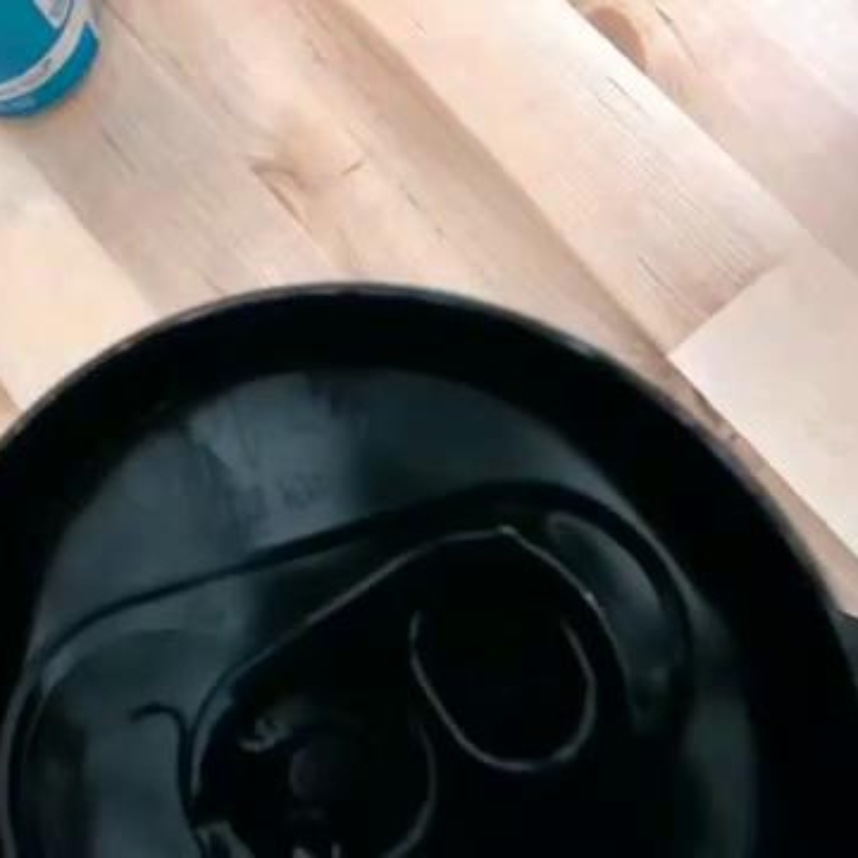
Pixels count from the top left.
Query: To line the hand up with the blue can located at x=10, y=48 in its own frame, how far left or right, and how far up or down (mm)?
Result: Shift 92 millimeters to the left and 79 millimeters up.
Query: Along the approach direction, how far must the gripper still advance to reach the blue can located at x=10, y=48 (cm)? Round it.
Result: About 13 centimeters.
